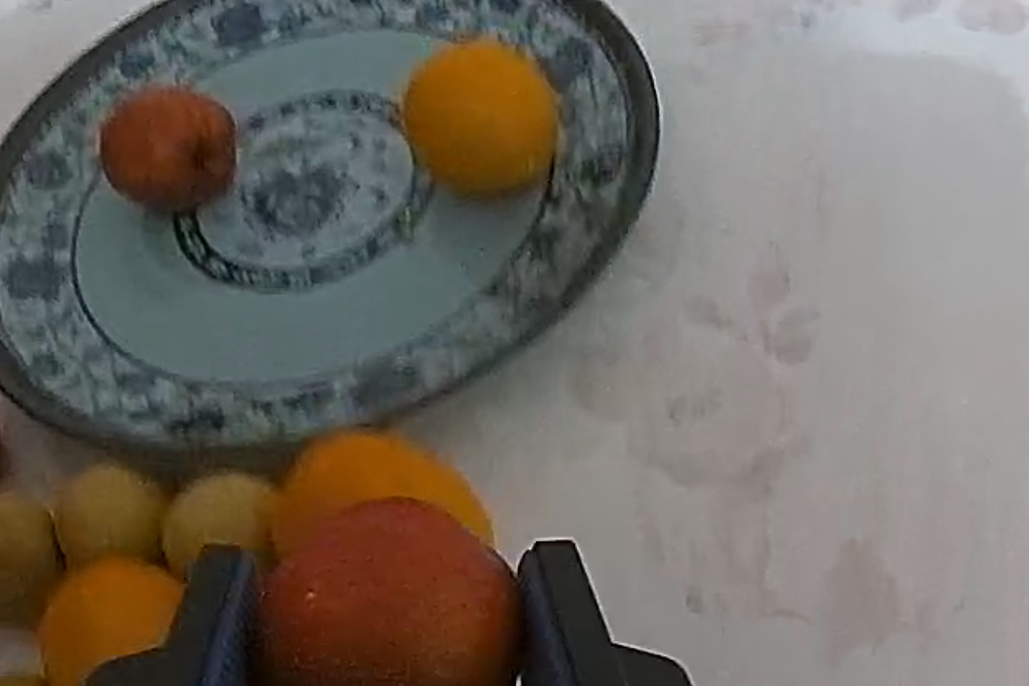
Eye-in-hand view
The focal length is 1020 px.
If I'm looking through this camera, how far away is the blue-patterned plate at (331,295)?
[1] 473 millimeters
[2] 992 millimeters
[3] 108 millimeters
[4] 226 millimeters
4

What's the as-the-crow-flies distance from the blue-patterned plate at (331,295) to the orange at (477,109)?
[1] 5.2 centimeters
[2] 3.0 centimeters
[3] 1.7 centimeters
1

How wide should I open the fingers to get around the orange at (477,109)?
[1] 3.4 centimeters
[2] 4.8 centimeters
1

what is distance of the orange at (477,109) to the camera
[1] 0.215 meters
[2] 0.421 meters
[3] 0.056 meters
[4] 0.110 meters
1

